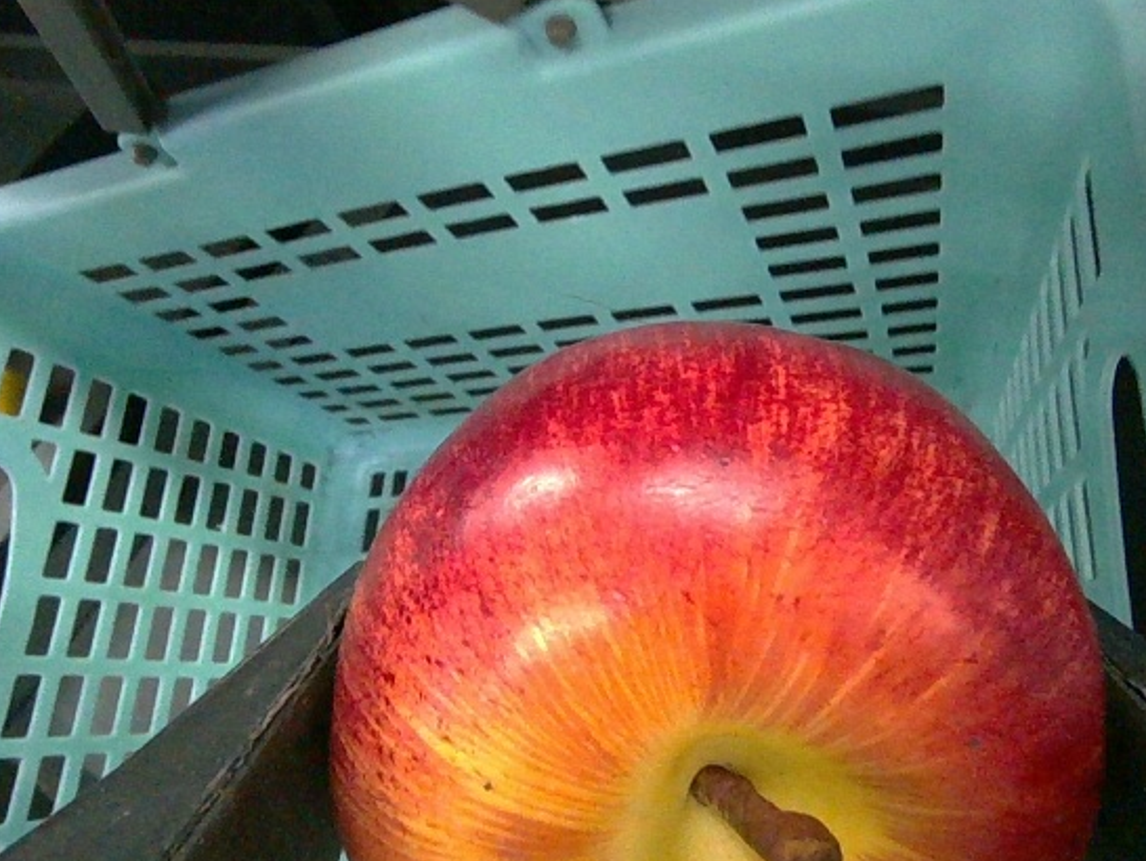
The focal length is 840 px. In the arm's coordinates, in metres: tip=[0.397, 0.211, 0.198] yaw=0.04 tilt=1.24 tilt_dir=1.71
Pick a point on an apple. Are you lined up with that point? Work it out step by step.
Apple: pixel (716, 624)
Going straight down, the gripper lands at: (695, 596)
Error right in the image ≈ 0.007 m
Error up in the image ≈ -0.020 m
Image right, in the arm's axes = (cos(yaw), sin(yaw)) = (cos(0.04), sin(0.04)) = (0.999, 0.040)
Image up, in the arm's axes = (-sin(yaw), cos(yaw)) = (-0.040, 0.999)
Move = error right · image right + error up · image up = 0.007 · (0.999, 0.040) + (-0.020) · (-0.040, 0.999) = (0.008, -0.020) m
Goal = tip + move = (0.397, 0.211) + (0.008, -0.020) = (0.405, 0.191) m
Distance to move = √(0.008² + (-0.020)²) = 0.022 m
Lined up (within 0.02 m)? 0.022 ≥ 0.02, so no
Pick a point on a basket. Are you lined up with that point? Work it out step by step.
Basket: pixel (953, 145)
Going straight down, the gripper lands at: (695, 596)
Error right in the image ≈ 0.062 m
Error up in the image ≈ 0.136 m
Image right, in the arm's axes = (cos(yaw), sin(yaw)) = (cos(0.04), sin(0.04)) = (0.999, 0.040)
Image up, in the arm's axes = (-sin(yaw), cos(yaw)) = (-0.040, 0.999)
Move = error right · image right + error up · image up = 0.062 · (0.999, 0.040) + 0.136 · (-0.040, 0.999) = (0.056, 0.138) m
Goal = tip + move = (0.397, 0.211) + (0.056, 0.138) = (0.453, 0.349) m
Distance to move = √(0.056² + 0.138²) = 0.149 m
Lined up (within 0.02 m)? 0.149 ≥ 0.02, so no
